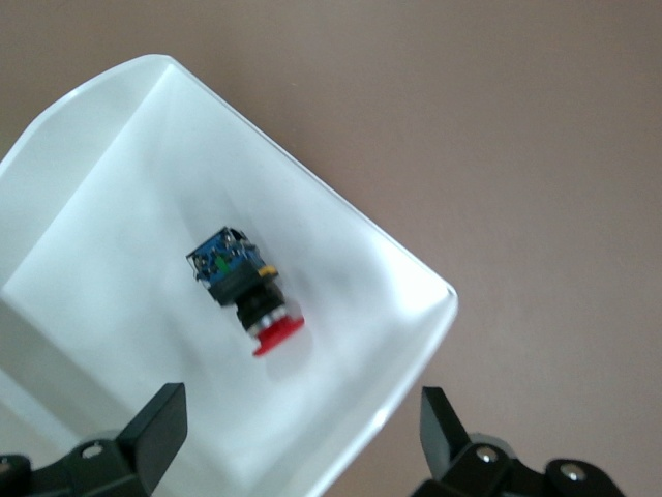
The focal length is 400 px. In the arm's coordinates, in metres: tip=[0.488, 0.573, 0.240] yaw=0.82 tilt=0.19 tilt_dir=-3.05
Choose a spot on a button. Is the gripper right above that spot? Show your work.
Button: pixel (239, 284)
Spot straight below the gripper: (340, 338)
Gap right in the image ≈ -0.057 m
Gap up in the image ≈ 0.041 m
Image right, in the arm's axes = (cos(yaw), sin(yaw)) = (cos(0.82), sin(0.82)) = (0.682, 0.731)
Image up, in the arm's axes = (-sin(yaw), cos(yaw)) = (-0.731, 0.682)
Move = gap right × image right + gap up × image up = -0.057 × (0.682, 0.731) + 0.041 × (-0.731, 0.682) = (-0.069, -0.014) m
Goal = tip + move = (0.488, 0.573) + (-0.069, -0.014) = (0.419, 0.559) m
Distance to move = √((-0.069)² + (-0.014)²) = 0.070 m
Lined up (within 0.02 m)? 0.070 ≥ 0.02, so no
